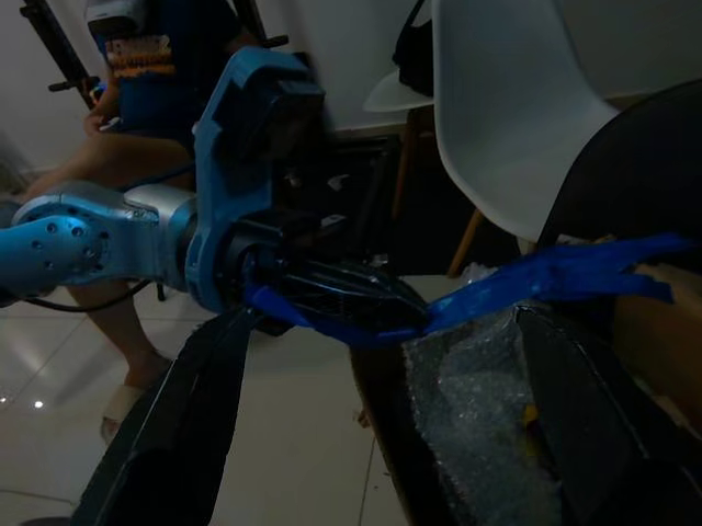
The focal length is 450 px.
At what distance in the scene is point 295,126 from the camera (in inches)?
8.31

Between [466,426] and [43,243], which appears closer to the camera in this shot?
[43,243]

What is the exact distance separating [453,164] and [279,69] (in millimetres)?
741

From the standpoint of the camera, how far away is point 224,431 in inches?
3.31

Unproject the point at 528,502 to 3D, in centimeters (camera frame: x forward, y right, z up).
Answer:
(31.5, 12.6, -17.6)

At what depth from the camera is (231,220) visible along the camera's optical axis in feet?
0.686

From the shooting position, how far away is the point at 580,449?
0.078 metres

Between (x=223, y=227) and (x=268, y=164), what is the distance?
36mm

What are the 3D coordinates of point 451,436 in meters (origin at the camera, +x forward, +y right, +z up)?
(0.361, 0.081, -0.147)

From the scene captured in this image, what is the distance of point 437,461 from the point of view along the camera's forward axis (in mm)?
358

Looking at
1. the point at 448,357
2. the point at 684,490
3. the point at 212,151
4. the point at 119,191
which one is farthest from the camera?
the point at 448,357

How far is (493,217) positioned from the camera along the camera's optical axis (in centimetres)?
82.5

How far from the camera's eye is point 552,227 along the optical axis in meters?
0.491

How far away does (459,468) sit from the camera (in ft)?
1.127

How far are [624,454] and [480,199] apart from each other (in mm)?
820

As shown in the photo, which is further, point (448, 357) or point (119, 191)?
point (448, 357)

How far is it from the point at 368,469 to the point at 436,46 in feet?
2.692

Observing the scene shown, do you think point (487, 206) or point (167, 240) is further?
point (487, 206)

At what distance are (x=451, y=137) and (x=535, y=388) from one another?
2.785ft

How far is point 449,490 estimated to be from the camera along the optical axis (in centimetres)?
33.9

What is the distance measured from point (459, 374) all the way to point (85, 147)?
857mm

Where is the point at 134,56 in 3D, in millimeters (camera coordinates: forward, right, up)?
(1052, -510, 467)

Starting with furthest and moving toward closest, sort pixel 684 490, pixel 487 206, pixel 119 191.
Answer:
pixel 487 206 > pixel 119 191 > pixel 684 490
